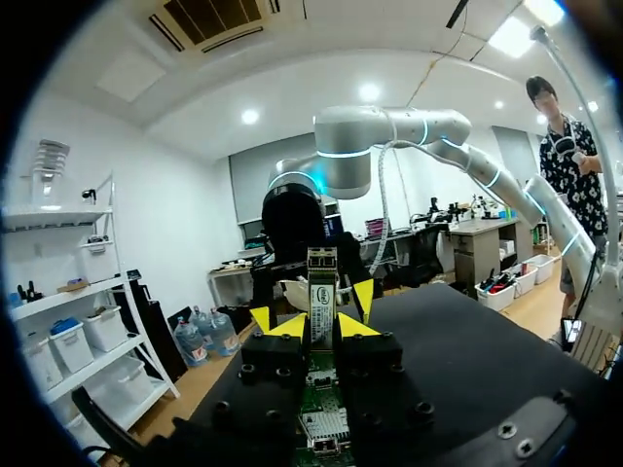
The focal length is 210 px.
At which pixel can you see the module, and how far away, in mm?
(321,287), 104 mm

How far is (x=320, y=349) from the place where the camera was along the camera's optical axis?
3.84 inches

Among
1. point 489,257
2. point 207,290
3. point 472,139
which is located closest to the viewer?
point 489,257

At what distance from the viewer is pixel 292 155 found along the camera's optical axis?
3154 mm

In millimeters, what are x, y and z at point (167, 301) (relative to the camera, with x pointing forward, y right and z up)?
(1710, -1683, -695)

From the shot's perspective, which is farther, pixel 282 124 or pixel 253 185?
pixel 253 185

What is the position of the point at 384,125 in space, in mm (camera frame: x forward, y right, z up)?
(318, 114, 204)

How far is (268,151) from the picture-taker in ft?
10.464

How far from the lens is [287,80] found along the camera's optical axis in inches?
62.74

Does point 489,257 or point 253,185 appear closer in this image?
point 489,257

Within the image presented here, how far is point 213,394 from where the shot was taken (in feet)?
0.936

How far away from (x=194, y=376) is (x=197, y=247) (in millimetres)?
1721

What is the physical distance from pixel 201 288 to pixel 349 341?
2.854m

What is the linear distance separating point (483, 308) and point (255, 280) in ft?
1.779

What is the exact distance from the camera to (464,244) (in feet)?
5.363

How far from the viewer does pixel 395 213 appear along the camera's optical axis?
2955mm

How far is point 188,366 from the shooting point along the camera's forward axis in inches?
54.11

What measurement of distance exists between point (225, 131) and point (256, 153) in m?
0.948
